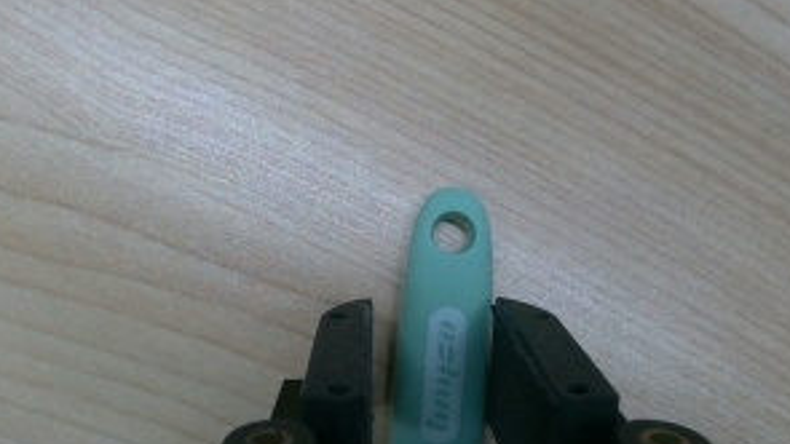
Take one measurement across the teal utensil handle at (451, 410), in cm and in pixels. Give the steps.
True size ≈ 1.4 cm
Endpoints: (395, 407), (483, 413)
Apparent size = √((483 - 395)² + (413 - 407)²) = 88 px
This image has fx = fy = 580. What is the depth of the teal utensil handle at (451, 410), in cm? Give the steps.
Distance = focal length · true size / apparent size = 580 · 1.4 / 88 = 9.2 cm
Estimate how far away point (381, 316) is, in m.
0.11
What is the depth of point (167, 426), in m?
0.11
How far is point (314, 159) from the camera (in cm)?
11.4
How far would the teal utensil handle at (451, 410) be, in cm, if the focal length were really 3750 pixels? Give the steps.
Distance = focal length · true size / apparent size = 3750 · 1.4 / 88 = 59.7 cm
